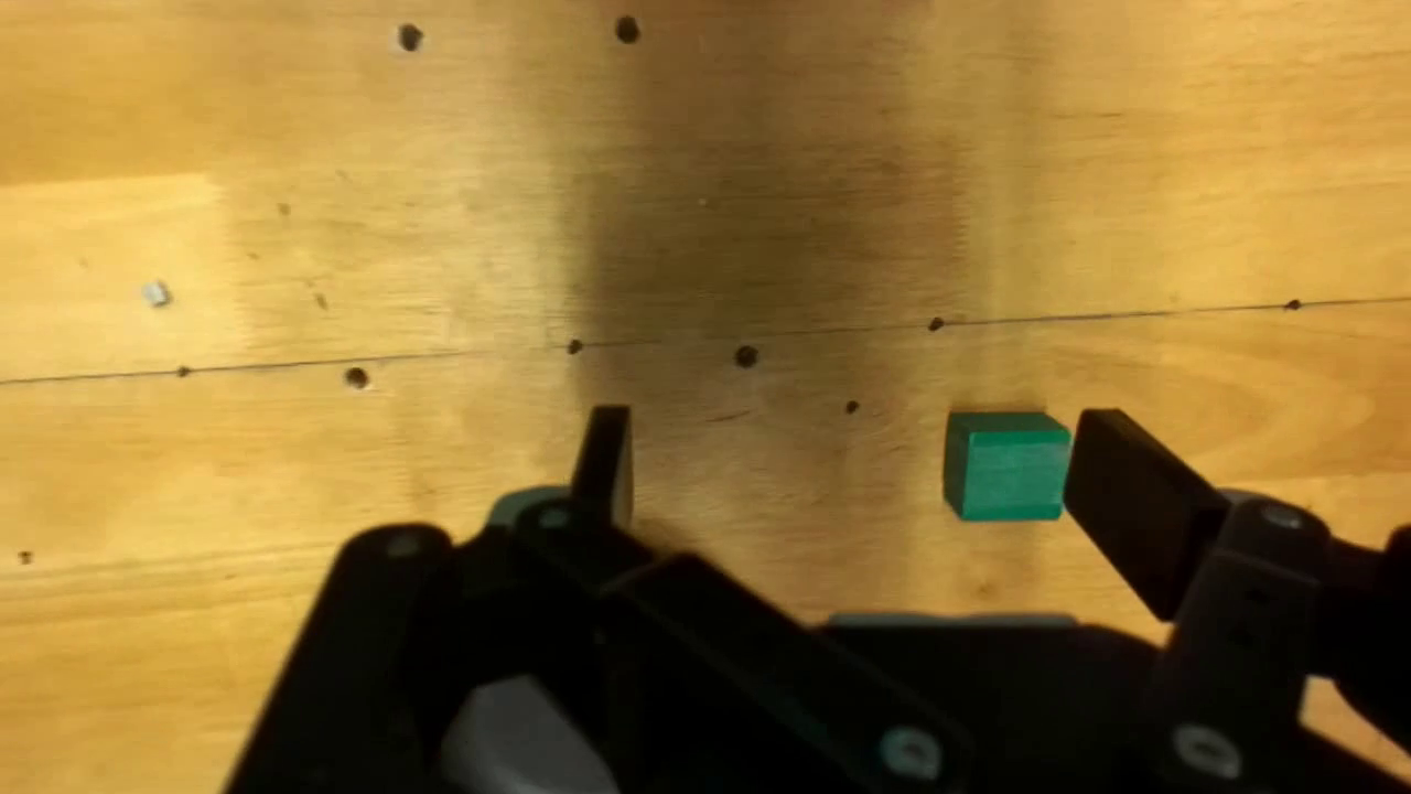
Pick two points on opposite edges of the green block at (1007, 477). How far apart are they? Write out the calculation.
Real span ≈ 4.4 cm
Endpoints: (1007, 411), (1007, 521)
Span in pixels = 521 − 411 = 110 px
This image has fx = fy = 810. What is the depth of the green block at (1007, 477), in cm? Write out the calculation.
Distance from the camera = focal length × real span / span in pixels = 810 × 4.4 / 110 = 32.4 cm
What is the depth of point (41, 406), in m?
0.339
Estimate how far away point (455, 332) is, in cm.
33.0
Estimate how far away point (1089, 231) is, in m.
0.322
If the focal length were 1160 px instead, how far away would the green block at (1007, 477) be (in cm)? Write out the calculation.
Distance from the camera = focal length × real span / span in pixels = 1160 × 4.4 / 110 = 46.4 cm
